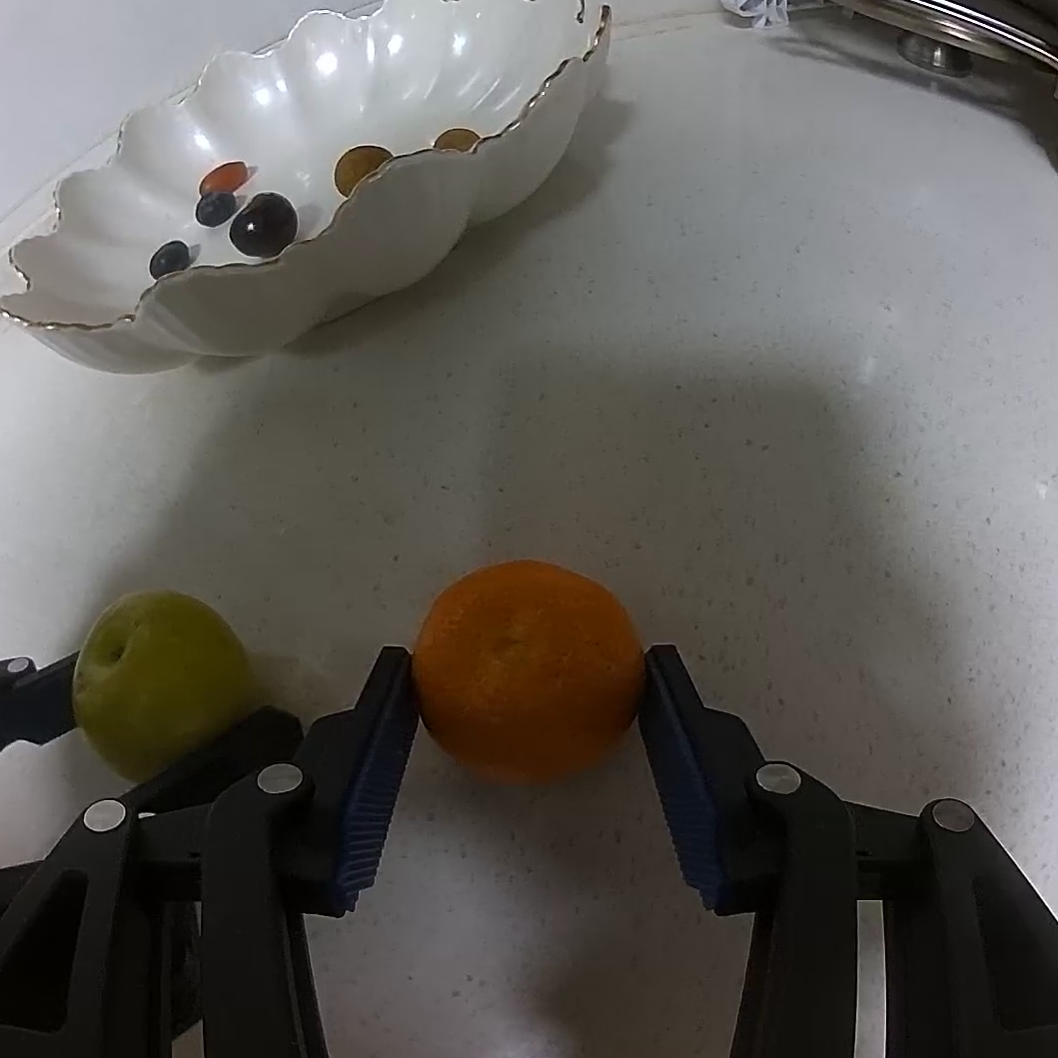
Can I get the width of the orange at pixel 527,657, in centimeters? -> Roughly 4.2cm
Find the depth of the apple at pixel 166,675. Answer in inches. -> Roughly 4.3in
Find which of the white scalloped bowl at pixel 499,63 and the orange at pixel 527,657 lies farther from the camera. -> The white scalloped bowl
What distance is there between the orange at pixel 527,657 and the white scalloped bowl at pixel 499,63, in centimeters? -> Roughly 27.8cm
